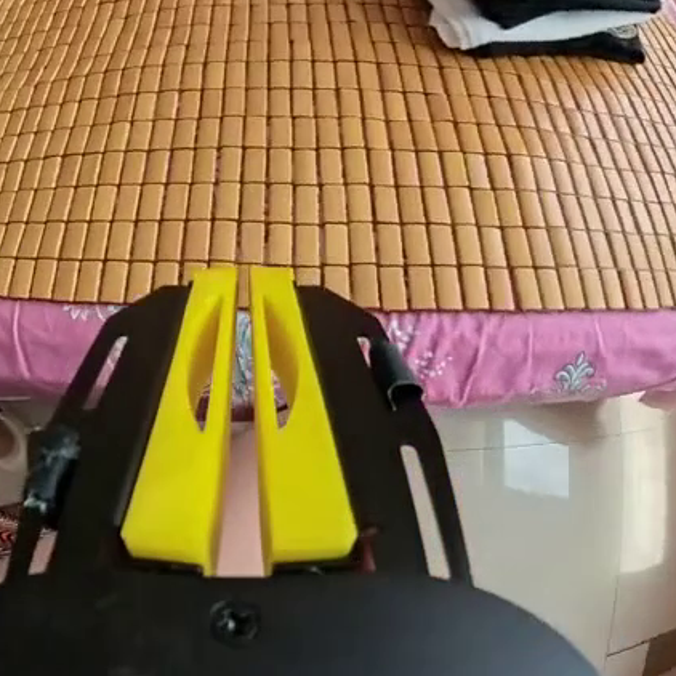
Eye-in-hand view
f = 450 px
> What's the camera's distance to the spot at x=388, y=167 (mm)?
373
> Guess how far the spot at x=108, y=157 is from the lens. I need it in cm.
35.0
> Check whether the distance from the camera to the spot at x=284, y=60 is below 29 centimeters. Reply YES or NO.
NO
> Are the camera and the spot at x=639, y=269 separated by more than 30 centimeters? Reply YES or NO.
YES
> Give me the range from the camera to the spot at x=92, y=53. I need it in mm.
381
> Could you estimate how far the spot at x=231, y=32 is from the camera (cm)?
39.9
